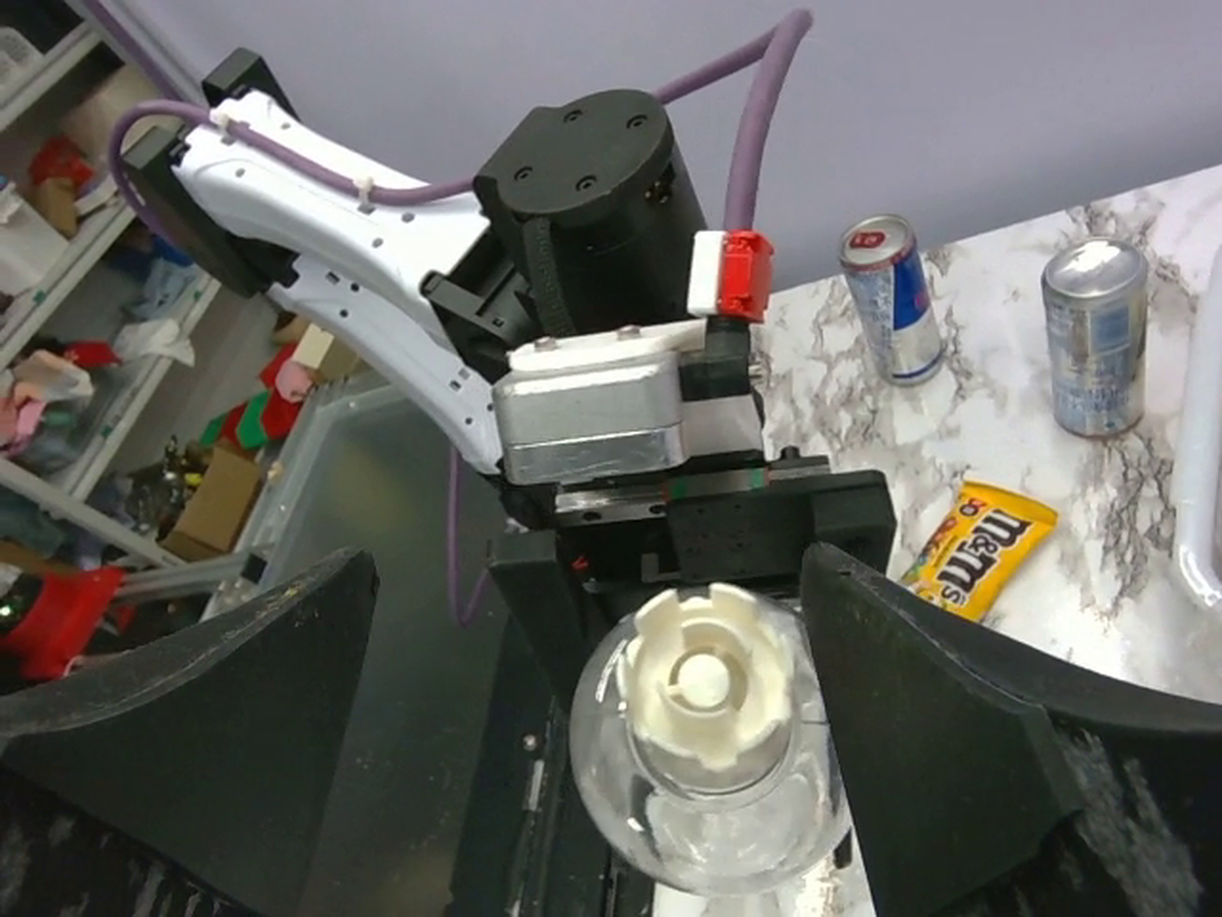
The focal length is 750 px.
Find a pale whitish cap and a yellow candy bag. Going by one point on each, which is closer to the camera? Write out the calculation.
Pale whitish cap: pixel (707, 667), depth ~ 12.9 cm
Yellow candy bag: pixel (990, 530), depth ~ 48.4 cm
Comparison: 12.9 < 48.4
Closer: pale whitish cap
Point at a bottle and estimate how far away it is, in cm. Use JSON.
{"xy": [701, 753], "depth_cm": 12.4}
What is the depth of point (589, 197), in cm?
21.5
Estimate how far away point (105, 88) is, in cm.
201.3
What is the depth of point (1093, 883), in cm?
6.3
